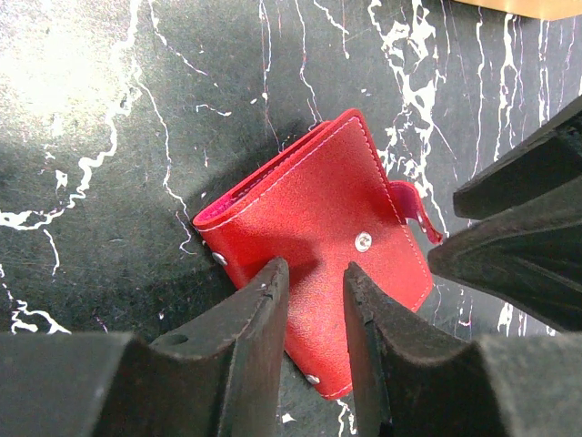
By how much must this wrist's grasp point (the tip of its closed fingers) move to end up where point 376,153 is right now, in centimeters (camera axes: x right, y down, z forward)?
(2.7, -4.6, 1.4)

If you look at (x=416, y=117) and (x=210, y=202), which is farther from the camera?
(x=416, y=117)

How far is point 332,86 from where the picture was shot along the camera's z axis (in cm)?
17.0

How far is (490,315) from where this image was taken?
0.940 feet

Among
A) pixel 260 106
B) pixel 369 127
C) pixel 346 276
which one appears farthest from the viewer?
pixel 369 127

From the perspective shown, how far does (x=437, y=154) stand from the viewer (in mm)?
221

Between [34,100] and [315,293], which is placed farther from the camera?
[315,293]

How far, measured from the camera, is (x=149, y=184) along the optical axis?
13.1cm

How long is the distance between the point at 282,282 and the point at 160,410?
0.305 ft

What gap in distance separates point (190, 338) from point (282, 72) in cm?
11.2

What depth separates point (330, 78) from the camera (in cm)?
16.9

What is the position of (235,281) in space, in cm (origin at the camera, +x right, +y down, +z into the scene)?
(-2.0, 2.3, 14.5)

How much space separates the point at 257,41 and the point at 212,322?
4.19 inches

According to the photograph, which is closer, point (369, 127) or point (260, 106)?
point (260, 106)

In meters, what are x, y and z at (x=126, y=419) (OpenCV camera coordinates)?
(-0.015, 0.018, 0.036)

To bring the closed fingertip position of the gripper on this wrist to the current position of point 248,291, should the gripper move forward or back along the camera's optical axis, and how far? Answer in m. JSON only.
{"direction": "back", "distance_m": 0.039}

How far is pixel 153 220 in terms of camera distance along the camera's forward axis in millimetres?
133

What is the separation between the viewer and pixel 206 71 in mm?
137

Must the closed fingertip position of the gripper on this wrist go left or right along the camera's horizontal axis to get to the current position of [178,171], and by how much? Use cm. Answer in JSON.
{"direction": "left", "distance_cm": 4.6}

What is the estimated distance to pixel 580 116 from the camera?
117 millimetres

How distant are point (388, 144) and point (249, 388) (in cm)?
15.0

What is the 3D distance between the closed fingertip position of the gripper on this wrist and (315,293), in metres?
0.017

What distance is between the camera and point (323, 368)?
169mm

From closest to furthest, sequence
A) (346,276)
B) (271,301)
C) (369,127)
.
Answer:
(271,301) < (346,276) < (369,127)

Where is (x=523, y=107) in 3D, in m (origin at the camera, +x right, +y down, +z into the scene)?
(0.171, -0.081, 0.276)

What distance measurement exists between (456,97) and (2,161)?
217 mm
